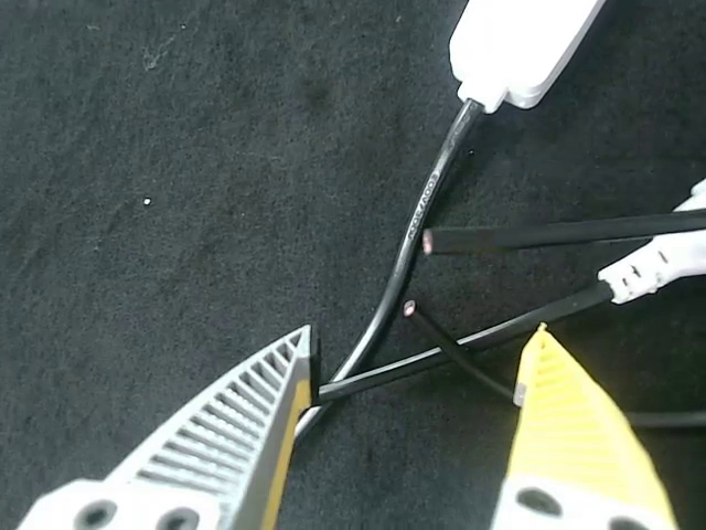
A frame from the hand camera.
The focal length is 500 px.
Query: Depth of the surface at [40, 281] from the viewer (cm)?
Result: 18.1cm
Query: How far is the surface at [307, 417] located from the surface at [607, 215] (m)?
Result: 0.103m
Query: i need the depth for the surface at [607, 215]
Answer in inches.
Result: 5.5in
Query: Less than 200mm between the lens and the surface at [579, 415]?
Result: yes
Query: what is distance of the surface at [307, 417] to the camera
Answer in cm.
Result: 15.1cm
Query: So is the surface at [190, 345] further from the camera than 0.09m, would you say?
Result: yes
